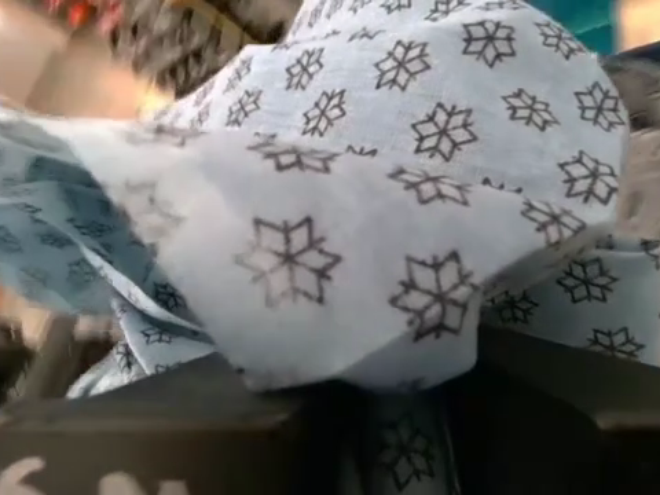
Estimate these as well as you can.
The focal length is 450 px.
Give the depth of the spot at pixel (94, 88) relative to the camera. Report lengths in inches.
That's 142.0 in.

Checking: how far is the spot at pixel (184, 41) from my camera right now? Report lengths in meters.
I'd estimate 2.763 m.

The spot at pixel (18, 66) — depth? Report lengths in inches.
I'd say 144.6 in.

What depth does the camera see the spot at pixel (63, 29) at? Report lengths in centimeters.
Roughly 375.9 cm.

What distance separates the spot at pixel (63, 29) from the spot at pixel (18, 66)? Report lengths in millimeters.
Just about 481 mm.

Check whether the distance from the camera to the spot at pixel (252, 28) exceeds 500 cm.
nope

